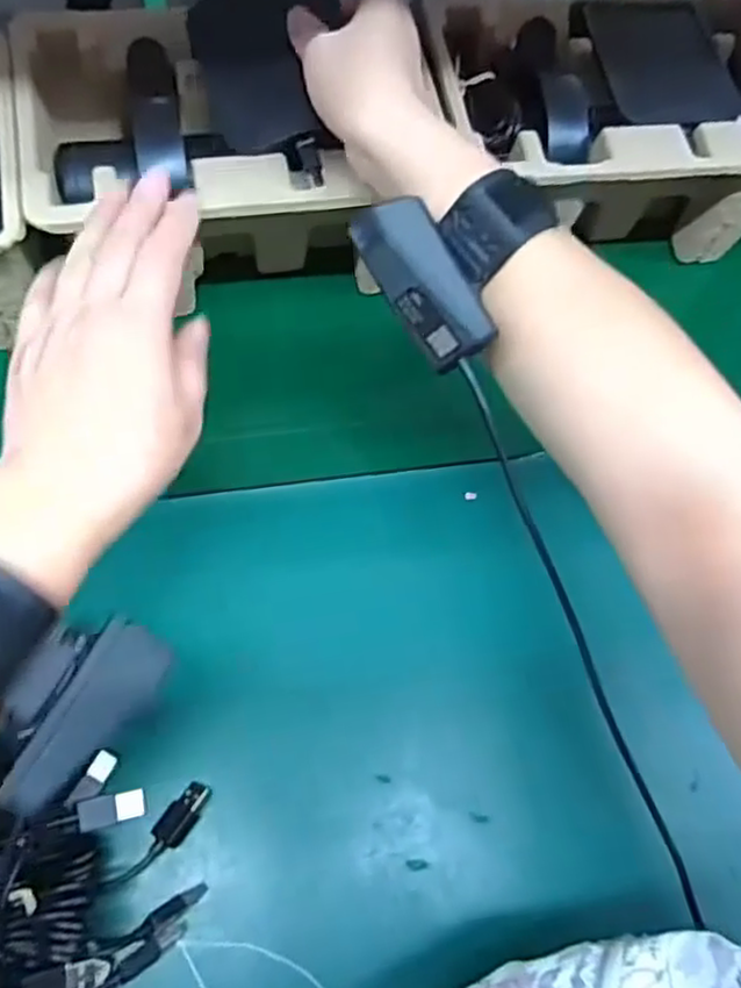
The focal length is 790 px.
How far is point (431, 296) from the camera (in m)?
0.317
